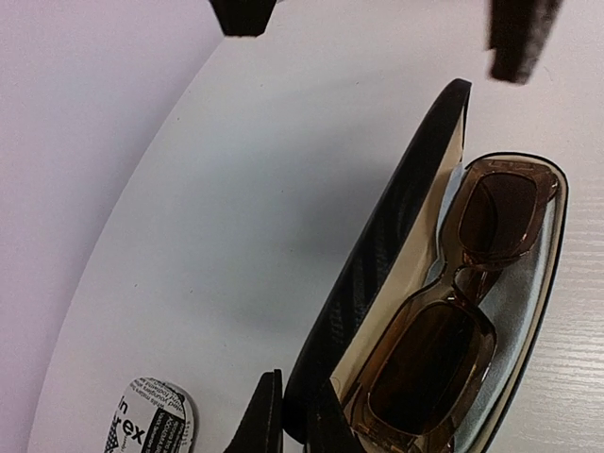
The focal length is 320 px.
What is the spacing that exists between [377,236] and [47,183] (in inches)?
20.03

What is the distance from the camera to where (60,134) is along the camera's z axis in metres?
0.405

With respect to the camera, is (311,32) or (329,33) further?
(311,32)

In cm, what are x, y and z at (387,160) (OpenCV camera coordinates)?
(6.3, -4.0, 20.6)

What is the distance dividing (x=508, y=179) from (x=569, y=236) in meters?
0.045

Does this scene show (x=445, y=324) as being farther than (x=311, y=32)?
No

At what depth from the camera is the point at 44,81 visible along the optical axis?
373mm

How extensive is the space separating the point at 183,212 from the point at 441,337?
27.9cm

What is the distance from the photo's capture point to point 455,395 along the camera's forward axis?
0.090m

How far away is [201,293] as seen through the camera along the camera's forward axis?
0.798ft

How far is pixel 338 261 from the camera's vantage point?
189 mm

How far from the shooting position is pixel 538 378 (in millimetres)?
98

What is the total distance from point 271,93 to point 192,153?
0.405ft

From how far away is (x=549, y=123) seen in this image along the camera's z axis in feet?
0.483

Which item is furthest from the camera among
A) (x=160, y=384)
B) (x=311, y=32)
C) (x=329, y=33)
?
(x=311, y=32)

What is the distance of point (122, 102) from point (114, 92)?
2.4cm

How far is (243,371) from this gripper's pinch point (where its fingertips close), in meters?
0.106

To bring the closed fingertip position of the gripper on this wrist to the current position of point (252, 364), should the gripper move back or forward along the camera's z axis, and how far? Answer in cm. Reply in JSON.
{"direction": "forward", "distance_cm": 9.1}

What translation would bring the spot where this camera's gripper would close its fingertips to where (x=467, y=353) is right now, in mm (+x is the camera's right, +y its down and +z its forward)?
(62, -6, 3)

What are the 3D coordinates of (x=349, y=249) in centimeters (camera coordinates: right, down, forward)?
(3.3, 1.7, 18.9)

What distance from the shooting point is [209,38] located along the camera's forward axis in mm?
637

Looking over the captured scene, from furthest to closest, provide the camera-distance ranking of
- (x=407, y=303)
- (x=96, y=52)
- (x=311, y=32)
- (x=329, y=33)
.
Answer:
(x=96, y=52)
(x=311, y=32)
(x=329, y=33)
(x=407, y=303)

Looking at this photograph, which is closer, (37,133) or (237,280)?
(237,280)

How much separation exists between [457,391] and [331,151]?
189 mm

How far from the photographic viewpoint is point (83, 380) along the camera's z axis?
0.931ft

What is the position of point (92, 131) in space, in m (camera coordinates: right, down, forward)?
(-0.333, -0.148, 0.450)

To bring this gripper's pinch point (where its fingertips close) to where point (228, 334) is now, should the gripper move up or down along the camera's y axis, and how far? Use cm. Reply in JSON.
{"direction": "down", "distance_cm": 2.5}
